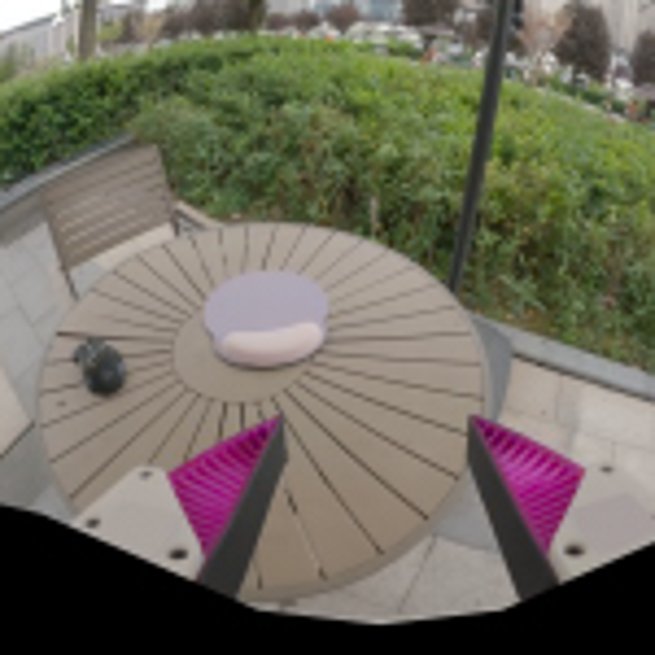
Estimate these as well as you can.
Where in the image can you see the hedge?
(417, 163)
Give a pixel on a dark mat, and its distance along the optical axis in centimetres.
I don't see the dark mat anywhere in the frame.
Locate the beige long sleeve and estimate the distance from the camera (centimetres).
I don't see the beige long sleeve anywhere in the frame.
When you look at this photo, can you tell me which of the two, the spot at pixel (237, 211) or the round slatted wooden table at (329, 382), is positioned farther away from the camera that took it?
the spot at pixel (237, 211)
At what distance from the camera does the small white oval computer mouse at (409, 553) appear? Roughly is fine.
I can't find the small white oval computer mouse in this picture.
